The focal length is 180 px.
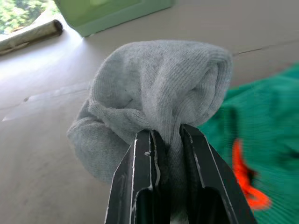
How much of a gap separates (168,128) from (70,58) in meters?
0.456

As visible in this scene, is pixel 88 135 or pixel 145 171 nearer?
pixel 145 171

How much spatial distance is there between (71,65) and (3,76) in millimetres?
288

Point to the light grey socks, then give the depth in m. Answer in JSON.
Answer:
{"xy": [154, 94], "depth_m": 0.084}

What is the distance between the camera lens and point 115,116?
3.83 inches

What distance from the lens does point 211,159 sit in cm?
6.5

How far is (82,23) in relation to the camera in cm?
47.8

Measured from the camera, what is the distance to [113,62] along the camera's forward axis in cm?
11.6

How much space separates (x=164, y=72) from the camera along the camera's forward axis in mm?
83

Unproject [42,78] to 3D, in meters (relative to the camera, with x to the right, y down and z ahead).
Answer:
(-0.269, -0.080, 0.454)

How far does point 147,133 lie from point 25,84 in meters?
0.514

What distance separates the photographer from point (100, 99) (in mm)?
110

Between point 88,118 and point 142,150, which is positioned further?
point 88,118

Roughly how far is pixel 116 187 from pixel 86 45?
1.560ft

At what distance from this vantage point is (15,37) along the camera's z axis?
557 millimetres

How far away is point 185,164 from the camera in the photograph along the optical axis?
0.073m

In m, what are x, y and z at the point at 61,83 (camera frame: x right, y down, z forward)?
(-0.197, -0.061, 0.407)

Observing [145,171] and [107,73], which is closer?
[145,171]
